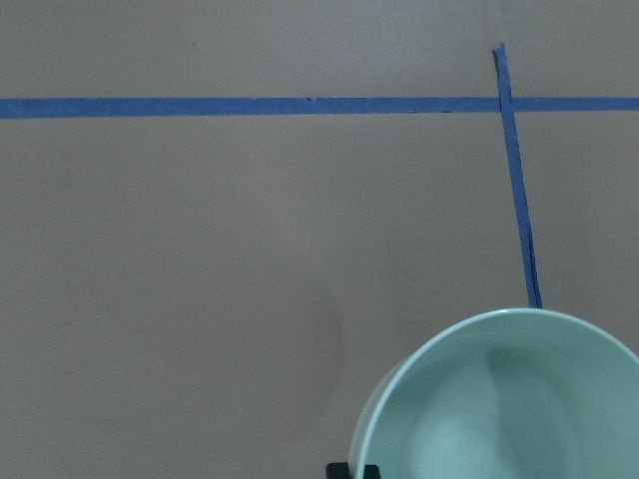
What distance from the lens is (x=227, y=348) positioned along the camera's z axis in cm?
27.7

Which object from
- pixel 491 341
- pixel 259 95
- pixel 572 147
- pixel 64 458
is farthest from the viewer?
pixel 572 147

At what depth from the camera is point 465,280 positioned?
32.4 centimetres

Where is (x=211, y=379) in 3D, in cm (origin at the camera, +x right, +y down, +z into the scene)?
(-6.4, 8.1, 27.3)

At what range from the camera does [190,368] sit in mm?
270

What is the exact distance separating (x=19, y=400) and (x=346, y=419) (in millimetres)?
185

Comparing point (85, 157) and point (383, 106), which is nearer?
point (85, 157)

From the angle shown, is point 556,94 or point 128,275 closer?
point 128,275

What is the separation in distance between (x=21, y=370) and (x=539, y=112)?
38.5 cm

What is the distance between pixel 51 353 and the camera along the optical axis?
0.827 feet

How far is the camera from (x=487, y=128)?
1.121 ft

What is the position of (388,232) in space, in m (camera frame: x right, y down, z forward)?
(0.046, -0.007, 0.312)

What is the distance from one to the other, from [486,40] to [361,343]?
0.244 meters

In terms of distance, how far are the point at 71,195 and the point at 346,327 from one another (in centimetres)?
18.1

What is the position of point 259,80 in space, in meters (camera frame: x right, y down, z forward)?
(-0.039, -0.104, 0.299)

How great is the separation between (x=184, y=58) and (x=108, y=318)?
16.3 cm

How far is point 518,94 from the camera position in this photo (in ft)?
1.157

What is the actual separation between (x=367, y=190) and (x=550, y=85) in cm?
17.9

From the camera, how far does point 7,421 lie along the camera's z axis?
0.799 ft

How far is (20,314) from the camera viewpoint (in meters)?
0.250

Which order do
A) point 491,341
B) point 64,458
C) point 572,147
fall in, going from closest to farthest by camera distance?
point 491,341, point 64,458, point 572,147

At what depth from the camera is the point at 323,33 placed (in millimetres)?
315

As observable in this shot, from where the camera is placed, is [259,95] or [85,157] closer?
[85,157]
